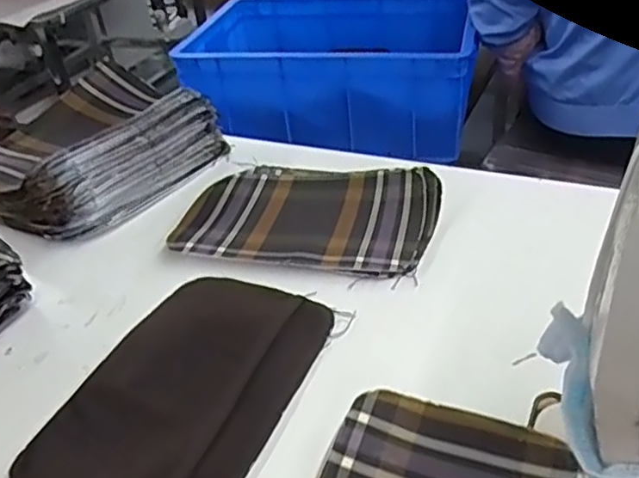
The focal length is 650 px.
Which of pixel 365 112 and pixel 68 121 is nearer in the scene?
pixel 68 121

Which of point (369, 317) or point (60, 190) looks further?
point (60, 190)

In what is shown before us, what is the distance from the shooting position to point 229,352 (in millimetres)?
424

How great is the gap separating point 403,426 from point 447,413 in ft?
0.087

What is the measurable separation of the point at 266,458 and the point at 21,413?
0.158 meters

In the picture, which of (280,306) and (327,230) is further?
(327,230)

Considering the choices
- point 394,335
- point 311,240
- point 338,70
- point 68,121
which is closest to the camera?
point 394,335

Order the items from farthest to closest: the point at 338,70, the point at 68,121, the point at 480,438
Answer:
the point at 338,70
the point at 68,121
the point at 480,438

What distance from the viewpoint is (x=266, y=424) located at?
382 mm

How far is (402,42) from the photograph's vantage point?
1.399 m

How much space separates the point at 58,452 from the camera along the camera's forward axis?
14.87 inches

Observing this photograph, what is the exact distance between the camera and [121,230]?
572 mm

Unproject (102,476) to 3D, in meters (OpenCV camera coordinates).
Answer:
(-0.118, 0.129, 0.357)

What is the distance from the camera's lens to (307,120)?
1.174 meters

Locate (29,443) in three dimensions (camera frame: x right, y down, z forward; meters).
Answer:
(-0.169, 0.120, 0.387)

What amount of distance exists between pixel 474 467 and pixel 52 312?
12.94 inches

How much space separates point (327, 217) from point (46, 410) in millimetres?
261

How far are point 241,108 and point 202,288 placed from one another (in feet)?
2.463

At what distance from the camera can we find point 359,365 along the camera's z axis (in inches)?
16.63

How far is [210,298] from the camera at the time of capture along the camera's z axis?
477mm

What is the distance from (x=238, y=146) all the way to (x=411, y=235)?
0.823 feet

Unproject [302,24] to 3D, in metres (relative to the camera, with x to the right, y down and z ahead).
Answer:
(-0.036, -0.466, 1.432)

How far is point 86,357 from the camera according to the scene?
44.2 cm
